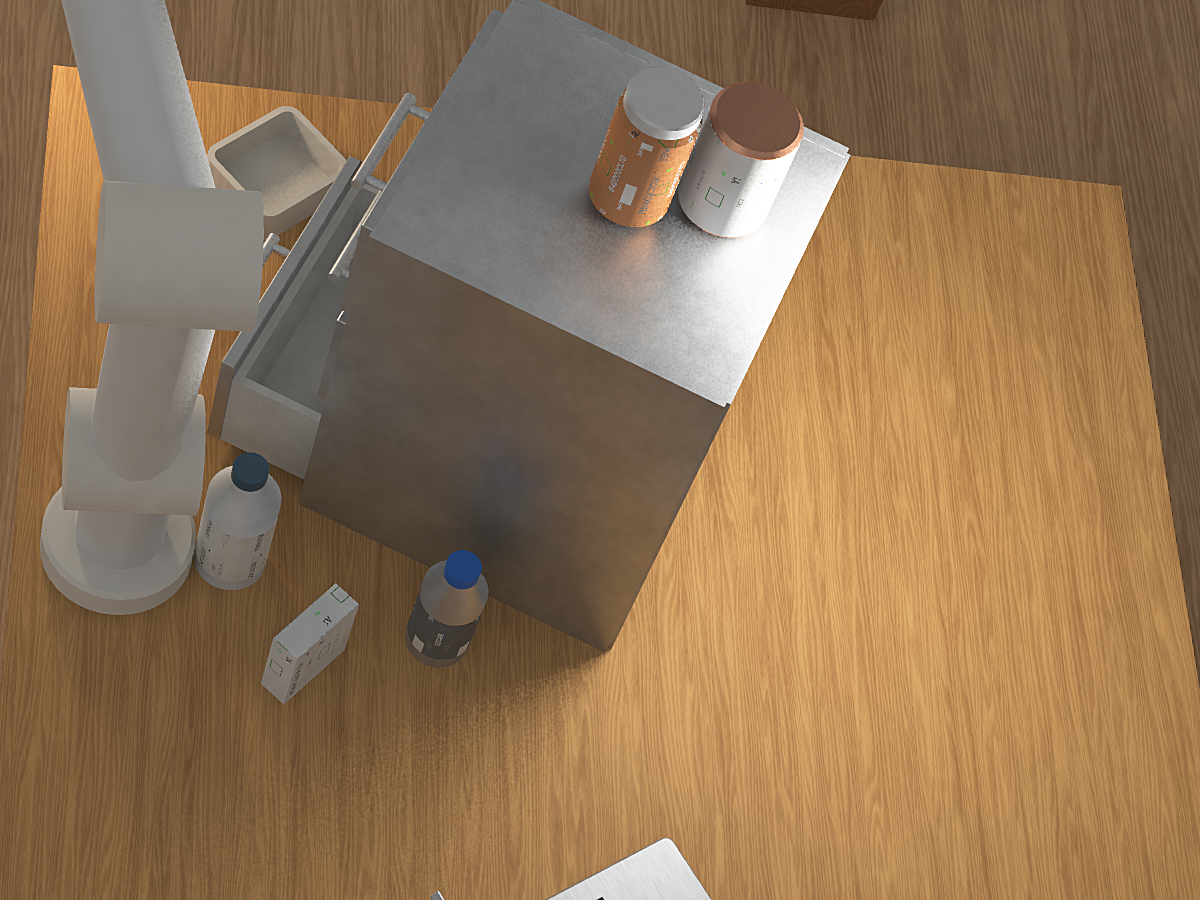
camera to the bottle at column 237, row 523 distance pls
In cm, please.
238 cm
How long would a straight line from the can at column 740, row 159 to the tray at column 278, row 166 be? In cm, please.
67 cm
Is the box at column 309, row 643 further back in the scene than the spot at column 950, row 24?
nope
